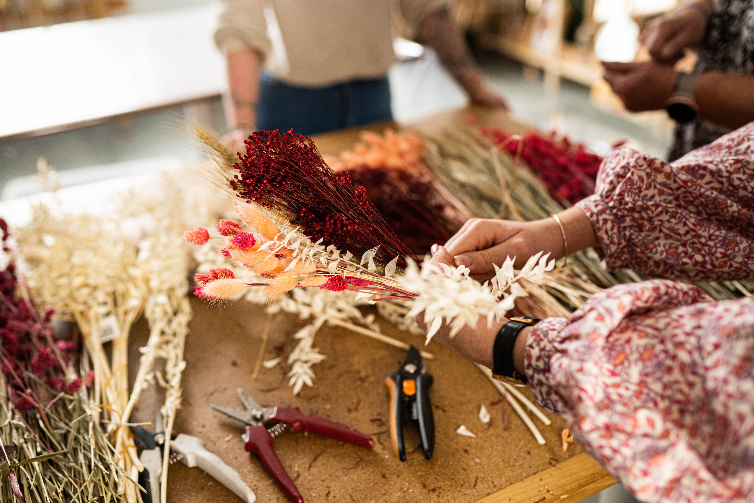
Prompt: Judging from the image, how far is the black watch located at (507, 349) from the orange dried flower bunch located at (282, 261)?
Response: 24.8 centimetres

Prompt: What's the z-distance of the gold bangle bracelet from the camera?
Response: 76.2 centimetres

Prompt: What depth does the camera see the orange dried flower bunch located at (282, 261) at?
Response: 63.1 centimetres

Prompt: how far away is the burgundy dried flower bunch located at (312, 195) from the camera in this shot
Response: 64.5 centimetres

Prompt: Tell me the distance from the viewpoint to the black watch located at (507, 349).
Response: 60.4 centimetres

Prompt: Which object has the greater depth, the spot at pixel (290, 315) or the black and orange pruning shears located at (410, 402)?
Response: The spot at pixel (290, 315)

